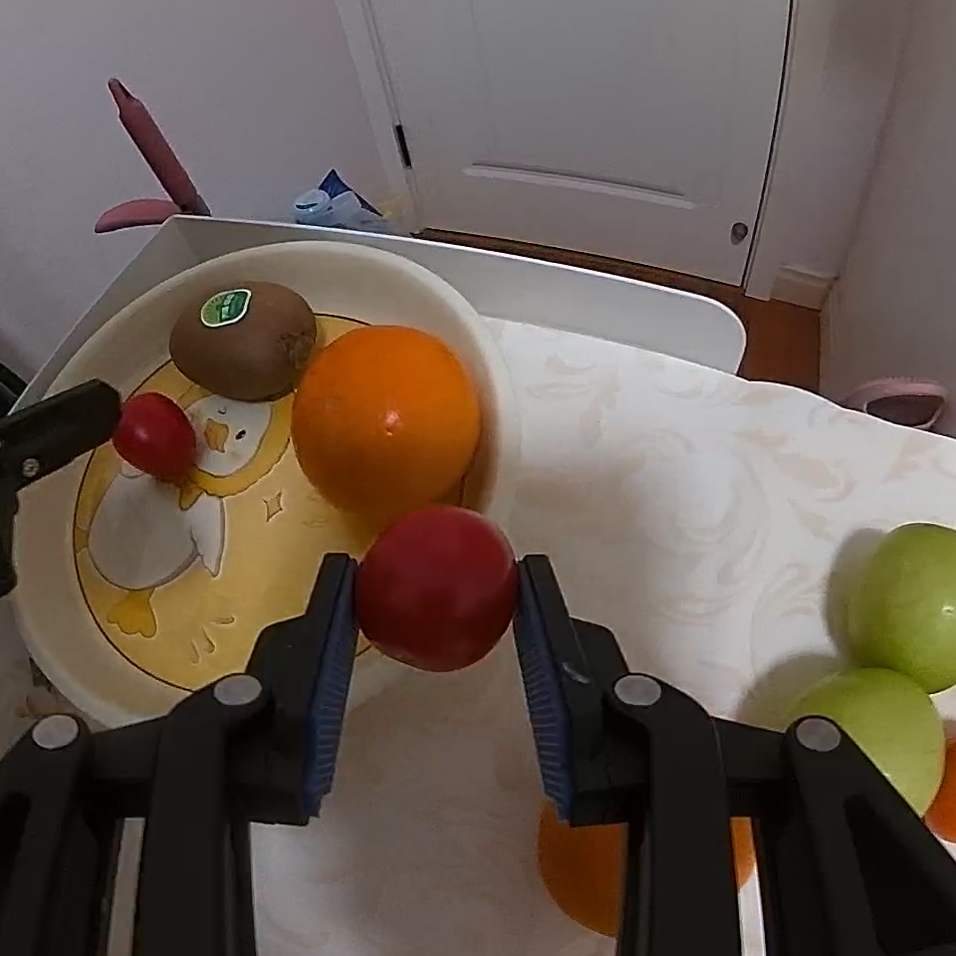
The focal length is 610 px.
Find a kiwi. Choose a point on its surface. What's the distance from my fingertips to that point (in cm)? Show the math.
Where the fingertips would meet: pixel (436, 588), depth ~ 12.9 cm
Kiwi: pixel (243, 341), depth ~ 21.2 cm
Ahead = object depth - fingertip depth = 21.2 - 12.9 = 8.3 cm
Right of the fingertips ~ -6.9 cm
Down from the fingertips ~ -6.5 cm
Distance = sqrt(ahead**2 + right**2 + down**2) = sqrt(8.3**2 + (-6.9)**2 + (-6.5)**2) = 12.6 cm
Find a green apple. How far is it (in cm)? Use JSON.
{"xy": [924, 610], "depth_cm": 11.5}
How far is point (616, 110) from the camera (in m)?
0.956
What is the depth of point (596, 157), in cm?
106.8
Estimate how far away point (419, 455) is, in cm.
16.9
